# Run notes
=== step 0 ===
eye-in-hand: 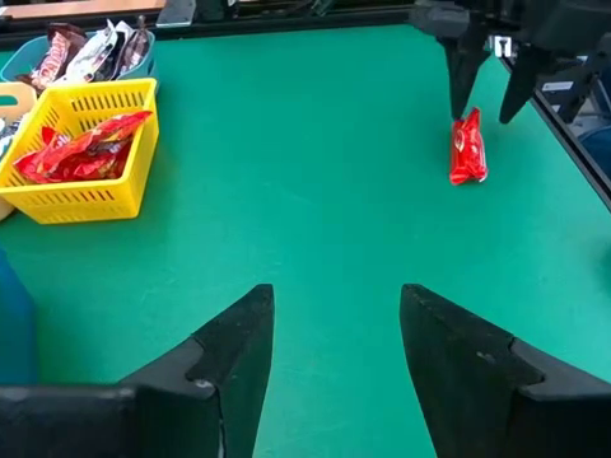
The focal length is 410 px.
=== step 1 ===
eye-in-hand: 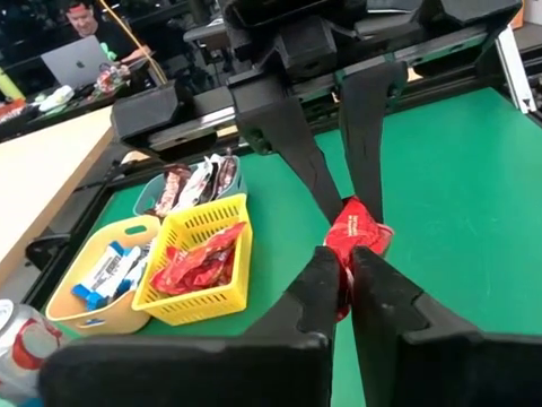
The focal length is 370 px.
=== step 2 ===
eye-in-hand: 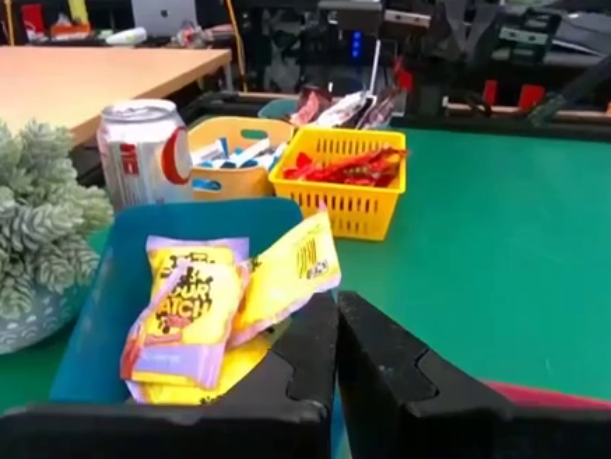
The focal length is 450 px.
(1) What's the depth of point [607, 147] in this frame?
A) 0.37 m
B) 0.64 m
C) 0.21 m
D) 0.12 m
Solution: B
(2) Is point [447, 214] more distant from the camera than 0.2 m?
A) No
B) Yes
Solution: B
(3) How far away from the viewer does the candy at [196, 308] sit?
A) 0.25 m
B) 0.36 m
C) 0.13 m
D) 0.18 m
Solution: A
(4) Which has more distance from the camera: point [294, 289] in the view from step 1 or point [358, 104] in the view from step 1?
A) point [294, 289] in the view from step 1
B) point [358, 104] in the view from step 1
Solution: B
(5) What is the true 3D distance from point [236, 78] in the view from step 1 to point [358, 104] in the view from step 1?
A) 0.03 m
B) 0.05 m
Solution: B
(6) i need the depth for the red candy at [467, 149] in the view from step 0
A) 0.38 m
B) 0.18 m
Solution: A
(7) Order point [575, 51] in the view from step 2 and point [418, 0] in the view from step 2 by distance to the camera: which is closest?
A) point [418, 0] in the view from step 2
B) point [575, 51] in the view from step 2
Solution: A
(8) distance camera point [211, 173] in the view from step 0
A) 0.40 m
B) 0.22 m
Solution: A
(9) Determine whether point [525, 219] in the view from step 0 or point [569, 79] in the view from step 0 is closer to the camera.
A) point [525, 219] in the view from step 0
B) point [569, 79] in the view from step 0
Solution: A
